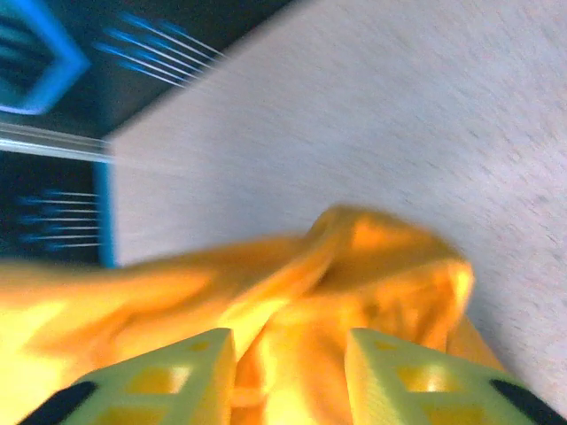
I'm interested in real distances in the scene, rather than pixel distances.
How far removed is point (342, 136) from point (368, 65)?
77 mm

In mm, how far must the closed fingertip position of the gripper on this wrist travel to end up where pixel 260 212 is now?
360

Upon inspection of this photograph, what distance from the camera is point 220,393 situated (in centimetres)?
7.7

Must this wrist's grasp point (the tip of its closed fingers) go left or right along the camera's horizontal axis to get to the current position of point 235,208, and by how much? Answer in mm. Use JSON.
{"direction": "left", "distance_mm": 70}

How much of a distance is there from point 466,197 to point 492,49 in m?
0.12

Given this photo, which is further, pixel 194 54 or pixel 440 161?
pixel 194 54

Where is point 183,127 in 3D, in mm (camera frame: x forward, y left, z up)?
(555, 162, 143)

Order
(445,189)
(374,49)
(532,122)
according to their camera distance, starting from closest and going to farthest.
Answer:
(532,122) < (445,189) < (374,49)

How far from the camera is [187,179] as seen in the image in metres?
0.55

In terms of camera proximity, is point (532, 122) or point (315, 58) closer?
point (532, 122)

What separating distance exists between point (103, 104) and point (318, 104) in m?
0.42

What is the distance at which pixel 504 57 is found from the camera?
0.28 metres

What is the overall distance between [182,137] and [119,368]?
52.9 centimetres

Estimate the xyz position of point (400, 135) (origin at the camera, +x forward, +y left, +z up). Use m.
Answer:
(0.334, -0.111, 0.078)

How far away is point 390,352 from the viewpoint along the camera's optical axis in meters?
0.07

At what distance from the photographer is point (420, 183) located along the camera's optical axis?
32.2cm

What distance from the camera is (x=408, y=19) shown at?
330 millimetres

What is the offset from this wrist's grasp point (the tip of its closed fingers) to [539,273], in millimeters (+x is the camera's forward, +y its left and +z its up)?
(171, -194, -9)

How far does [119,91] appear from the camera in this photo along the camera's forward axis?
0.57 metres

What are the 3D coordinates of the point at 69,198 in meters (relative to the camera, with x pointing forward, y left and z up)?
(0.728, 0.456, 0.037)

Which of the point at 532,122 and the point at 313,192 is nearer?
the point at 532,122

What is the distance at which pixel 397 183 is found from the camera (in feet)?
1.10

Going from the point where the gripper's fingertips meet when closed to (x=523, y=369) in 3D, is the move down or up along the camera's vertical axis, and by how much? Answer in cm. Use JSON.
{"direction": "down", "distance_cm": 8.6}

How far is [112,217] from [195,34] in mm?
420

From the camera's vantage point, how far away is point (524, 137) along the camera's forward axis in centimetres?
27.1

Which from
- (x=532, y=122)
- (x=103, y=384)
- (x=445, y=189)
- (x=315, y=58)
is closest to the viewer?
(x=103, y=384)

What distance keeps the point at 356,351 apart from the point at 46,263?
2.534 ft
